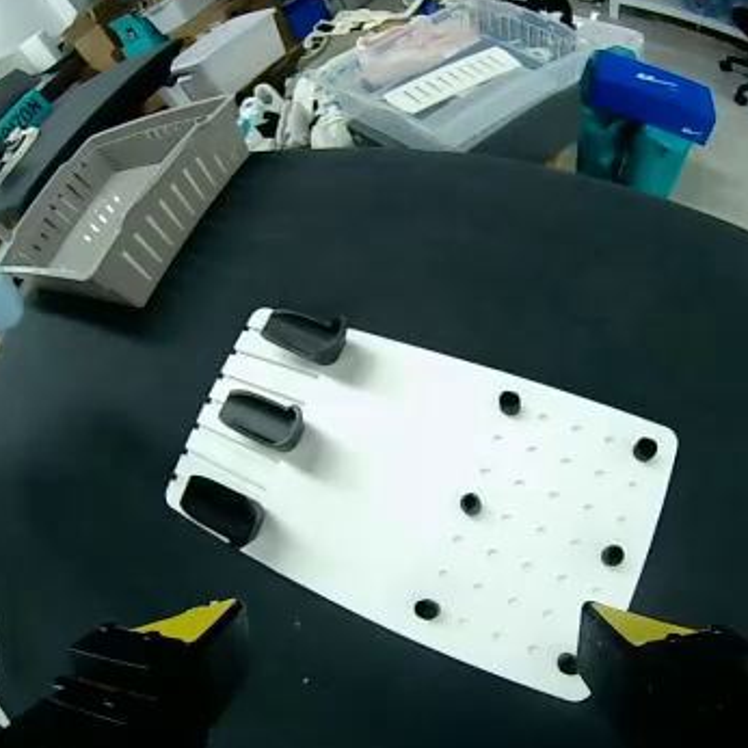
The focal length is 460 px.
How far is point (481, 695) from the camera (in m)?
0.218
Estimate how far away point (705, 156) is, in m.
1.163
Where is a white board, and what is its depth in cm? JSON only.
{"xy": [426, 485], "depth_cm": 25.2}
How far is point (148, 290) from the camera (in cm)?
36.7
